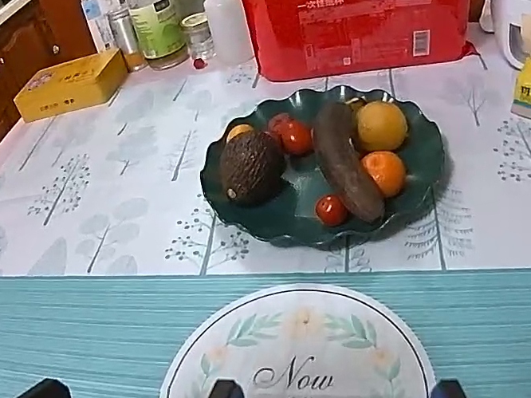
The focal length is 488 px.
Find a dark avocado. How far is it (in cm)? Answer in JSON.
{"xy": [253, 163], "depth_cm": 42.9}
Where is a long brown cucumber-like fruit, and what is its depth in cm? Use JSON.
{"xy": [349, 163], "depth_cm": 40.8}
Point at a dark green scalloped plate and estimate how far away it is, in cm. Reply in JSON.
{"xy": [253, 223], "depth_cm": 43.5}
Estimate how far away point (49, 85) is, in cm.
64.6
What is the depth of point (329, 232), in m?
0.421
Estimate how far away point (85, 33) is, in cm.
73.4
